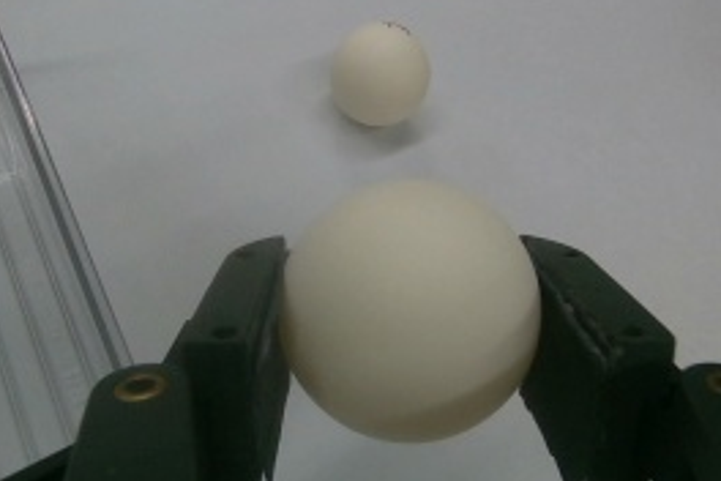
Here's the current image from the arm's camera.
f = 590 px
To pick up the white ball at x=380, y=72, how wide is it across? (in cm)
3.7 cm

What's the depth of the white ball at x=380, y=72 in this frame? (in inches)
8.5 in

